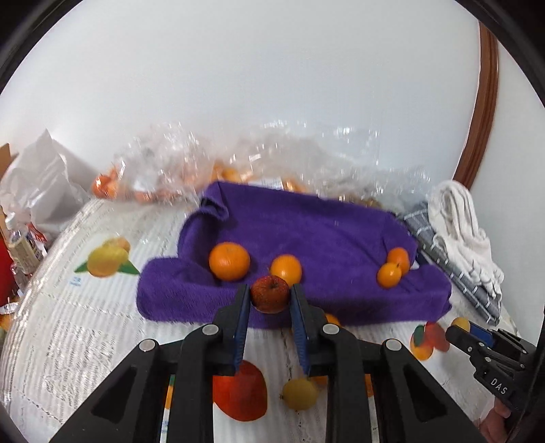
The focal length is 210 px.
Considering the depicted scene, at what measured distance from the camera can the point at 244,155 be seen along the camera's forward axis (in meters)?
0.332

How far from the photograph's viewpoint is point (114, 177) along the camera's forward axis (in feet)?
0.888

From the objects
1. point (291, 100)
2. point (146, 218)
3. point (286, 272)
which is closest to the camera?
point (286, 272)

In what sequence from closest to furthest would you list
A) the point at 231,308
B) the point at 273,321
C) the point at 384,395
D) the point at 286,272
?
the point at 384,395
the point at 231,308
the point at 273,321
the point at 286,272

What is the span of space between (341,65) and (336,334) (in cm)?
45.4

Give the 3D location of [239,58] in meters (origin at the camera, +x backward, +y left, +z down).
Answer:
(-0.277, 0.056, -0.324)

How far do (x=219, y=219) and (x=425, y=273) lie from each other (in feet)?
1.008

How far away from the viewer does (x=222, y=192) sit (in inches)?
11.95

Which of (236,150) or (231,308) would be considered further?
(236,150)

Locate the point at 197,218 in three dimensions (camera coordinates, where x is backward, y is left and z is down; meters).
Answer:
(-0.218, 0.079, -0.019)

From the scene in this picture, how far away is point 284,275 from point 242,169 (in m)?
0.201

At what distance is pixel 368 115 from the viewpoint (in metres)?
0.365

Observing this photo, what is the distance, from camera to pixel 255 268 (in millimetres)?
223

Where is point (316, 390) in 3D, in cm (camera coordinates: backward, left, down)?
(-11.8, -3.3, 11.1)

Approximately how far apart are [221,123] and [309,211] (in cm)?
23.4

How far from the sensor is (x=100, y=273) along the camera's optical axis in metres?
0.168

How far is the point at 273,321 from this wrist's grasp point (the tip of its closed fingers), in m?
0.051

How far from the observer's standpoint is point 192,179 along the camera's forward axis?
0.926 feet

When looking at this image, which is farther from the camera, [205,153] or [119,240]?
[205,153]

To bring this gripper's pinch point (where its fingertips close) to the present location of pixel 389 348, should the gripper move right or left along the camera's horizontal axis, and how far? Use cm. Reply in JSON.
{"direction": "right", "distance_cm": 4.6}

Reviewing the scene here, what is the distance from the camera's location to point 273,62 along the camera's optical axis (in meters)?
0.288

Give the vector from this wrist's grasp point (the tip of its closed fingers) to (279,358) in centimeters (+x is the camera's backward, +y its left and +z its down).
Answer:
(-2.1, -0.8, 6.6)

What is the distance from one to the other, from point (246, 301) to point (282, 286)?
0.91 inches

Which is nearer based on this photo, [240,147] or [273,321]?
[273,321]

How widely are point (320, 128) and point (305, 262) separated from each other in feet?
0.846

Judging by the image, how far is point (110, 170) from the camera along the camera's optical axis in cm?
28.2

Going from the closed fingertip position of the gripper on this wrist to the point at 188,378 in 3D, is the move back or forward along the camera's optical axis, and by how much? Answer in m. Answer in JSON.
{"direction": "back", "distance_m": 0.080}
